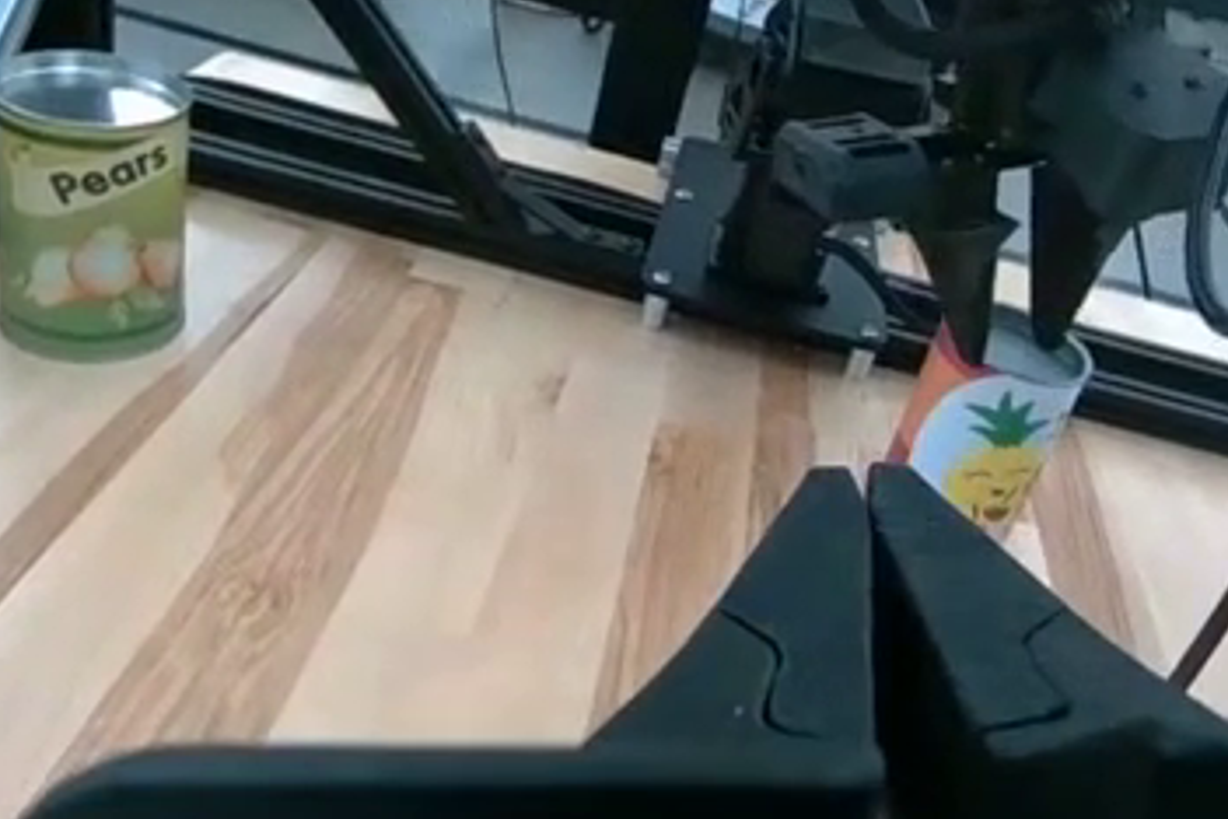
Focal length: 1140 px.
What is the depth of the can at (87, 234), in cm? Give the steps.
Physical span ≈ 11.7 cm
Endpoints: (87, 54), (87, 358)
Apparent span = 358 - 54 = 304 px
Distance from the camera = focal length * physical span / apparent span = 1140 * 11.7 / 304 = 43.9 cm
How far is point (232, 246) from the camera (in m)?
0.538
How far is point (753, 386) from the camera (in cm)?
54.9
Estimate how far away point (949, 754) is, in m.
0.071
